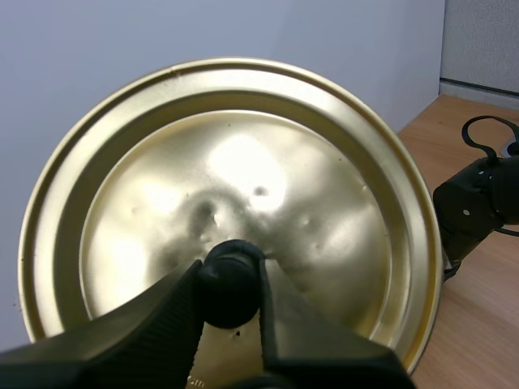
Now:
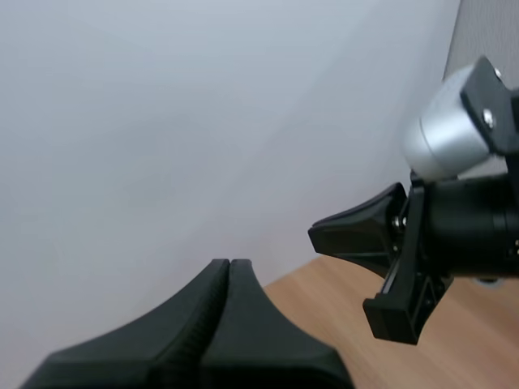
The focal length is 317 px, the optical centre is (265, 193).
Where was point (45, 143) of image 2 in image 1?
[33, 143]
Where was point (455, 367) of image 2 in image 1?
[508, 255]
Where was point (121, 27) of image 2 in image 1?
out of view
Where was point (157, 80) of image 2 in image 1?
[123, 39]
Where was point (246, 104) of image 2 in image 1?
[228, 39]
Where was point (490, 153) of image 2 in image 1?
moved
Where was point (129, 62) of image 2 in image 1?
[85, 26]
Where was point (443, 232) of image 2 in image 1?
moved
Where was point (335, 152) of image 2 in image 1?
[339, 66]
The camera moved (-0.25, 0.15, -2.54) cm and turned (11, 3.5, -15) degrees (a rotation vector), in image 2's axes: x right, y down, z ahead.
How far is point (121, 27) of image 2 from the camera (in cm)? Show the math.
Same point in image 1: out of view, so can't triangulate
Depth: about 31.8 cm
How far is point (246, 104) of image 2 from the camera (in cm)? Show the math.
Same point in image 1: (228, 39)
Lens distortion: small
Corrected for the turn = (228, 39) rotated by (-11, -3.5, 15) degrees = (243, 101)
Shift in x = 243 - 246 = -3 px, too small to triangulate
Depth: about 43.6 cm
